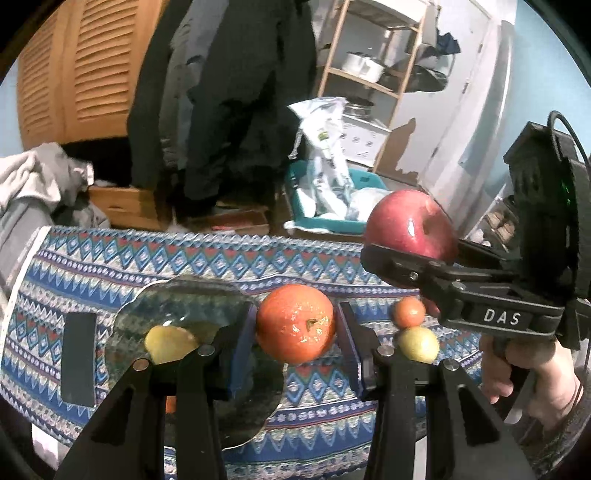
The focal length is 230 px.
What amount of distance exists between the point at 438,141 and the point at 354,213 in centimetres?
154.7

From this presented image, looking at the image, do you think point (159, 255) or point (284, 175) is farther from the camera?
point (284, 175)

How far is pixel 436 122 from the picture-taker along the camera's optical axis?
1327 millimetres

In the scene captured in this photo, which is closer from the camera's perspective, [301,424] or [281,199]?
[301,424]

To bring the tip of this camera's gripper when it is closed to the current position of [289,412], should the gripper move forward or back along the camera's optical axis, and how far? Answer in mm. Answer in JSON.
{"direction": "forward", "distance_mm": 96}

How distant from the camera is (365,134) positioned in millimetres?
688

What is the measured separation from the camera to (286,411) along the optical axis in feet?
0.748

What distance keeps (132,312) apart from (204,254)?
16.0 cm

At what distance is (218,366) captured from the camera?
0.228ft

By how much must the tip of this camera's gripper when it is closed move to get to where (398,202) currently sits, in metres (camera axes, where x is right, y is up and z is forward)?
(0.066, 0.064, 0.001)

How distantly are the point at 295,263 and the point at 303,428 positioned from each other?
0.261 meters

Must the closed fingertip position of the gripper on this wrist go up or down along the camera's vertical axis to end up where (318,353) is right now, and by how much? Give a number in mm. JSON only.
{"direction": "down", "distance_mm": 18}

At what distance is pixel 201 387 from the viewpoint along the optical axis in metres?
0.056

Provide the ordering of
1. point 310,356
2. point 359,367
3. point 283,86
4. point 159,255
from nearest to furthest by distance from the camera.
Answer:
1. point 359,367
2. point 310,356
3. point 159,255
4. point 283,86

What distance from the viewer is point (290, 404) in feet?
0.765

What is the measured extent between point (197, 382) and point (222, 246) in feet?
1.127

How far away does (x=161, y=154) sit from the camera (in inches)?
18.77

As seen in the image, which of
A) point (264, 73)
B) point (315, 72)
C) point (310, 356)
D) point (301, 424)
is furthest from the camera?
point (315, 72)

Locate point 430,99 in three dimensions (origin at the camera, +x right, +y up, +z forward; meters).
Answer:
(1.023, 1.121, 1.186)

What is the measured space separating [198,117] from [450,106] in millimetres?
1844

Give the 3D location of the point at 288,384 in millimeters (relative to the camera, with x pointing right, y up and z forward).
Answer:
(-7, -172, 252)

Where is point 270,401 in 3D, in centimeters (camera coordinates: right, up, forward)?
(-2.5, -16.8, 20.8)

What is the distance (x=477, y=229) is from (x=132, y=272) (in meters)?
1.530

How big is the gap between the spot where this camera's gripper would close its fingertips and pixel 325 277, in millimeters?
278

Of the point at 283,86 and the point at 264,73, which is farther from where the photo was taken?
the point at 283,86

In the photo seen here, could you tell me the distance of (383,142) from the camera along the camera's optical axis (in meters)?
0.711

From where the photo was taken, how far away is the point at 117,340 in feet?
0.790
